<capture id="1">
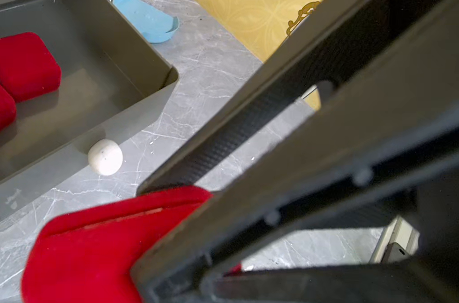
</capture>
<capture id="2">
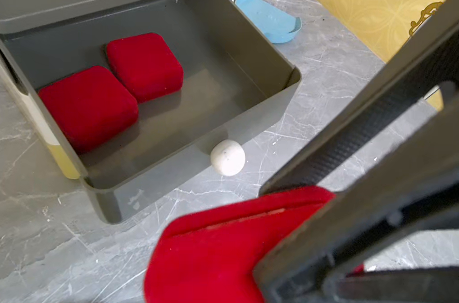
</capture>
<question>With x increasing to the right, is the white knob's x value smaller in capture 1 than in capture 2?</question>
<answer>yes</answer>
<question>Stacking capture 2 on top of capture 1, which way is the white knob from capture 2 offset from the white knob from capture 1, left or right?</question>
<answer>right</answer>
